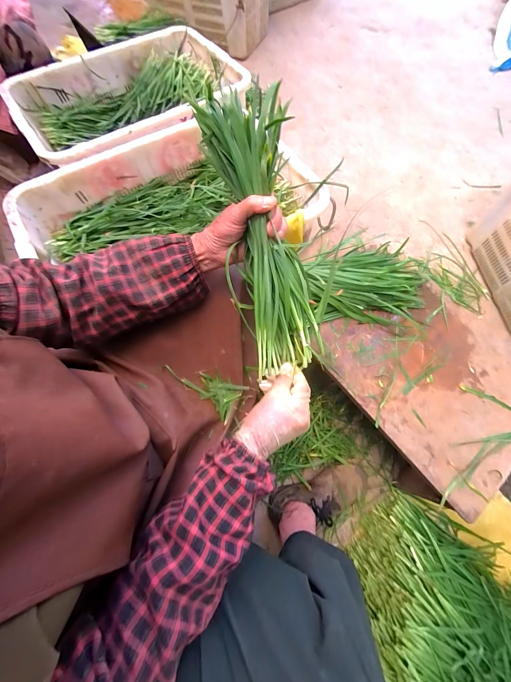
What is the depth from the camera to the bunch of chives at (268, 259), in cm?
37.1
